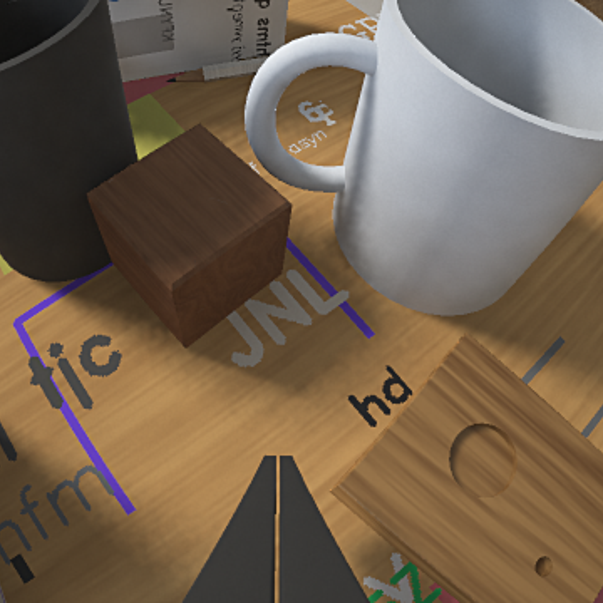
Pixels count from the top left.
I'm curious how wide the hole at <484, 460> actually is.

approx. 25 millimetres

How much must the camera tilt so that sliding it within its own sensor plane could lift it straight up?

approx. 63 degrees

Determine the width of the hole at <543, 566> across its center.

approx. 7 millimetres

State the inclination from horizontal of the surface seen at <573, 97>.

approx. 90 degrees

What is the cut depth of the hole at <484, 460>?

approx. 4 millimetres

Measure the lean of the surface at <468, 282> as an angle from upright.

approx. 0 degrees

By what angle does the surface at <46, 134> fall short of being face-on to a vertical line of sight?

approx. 90 degrees

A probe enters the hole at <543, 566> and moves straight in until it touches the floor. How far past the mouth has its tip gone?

approx. 5 millimetres

